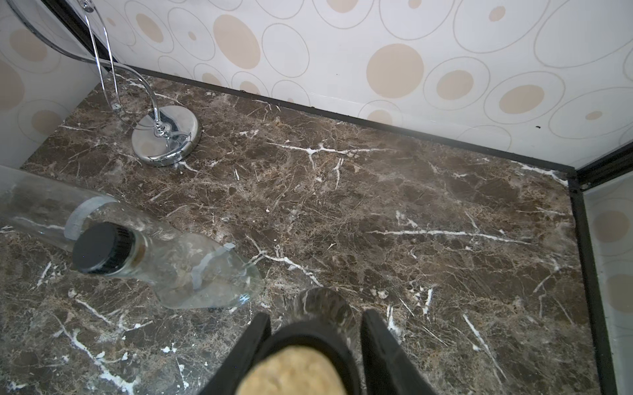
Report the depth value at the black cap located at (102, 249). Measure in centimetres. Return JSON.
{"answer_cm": 12.6}
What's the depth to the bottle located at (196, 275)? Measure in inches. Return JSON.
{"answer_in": 7.5}
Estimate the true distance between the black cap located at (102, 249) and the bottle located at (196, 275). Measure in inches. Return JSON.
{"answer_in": 3.0}
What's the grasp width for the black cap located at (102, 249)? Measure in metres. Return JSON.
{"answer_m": 0.030}
